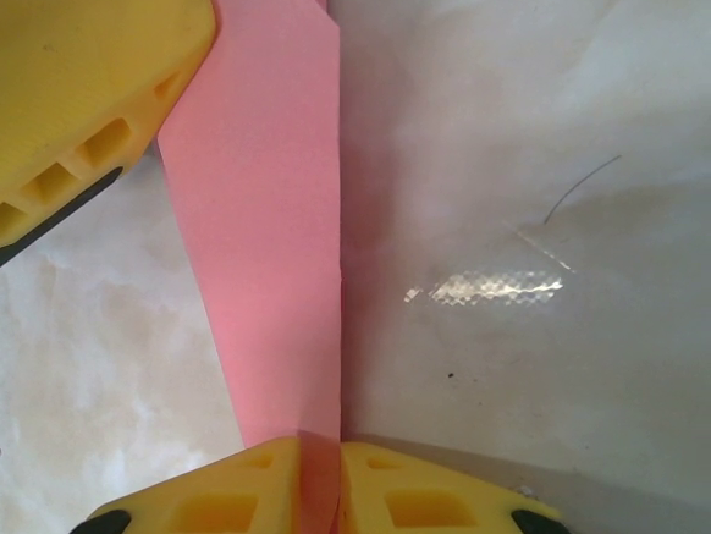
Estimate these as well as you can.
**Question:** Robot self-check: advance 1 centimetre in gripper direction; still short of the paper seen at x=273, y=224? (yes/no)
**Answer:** yes

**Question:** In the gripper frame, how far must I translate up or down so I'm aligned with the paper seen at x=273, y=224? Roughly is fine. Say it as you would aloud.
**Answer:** up by four centimetres

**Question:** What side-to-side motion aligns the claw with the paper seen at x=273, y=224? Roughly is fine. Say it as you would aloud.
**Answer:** left by one centimetre

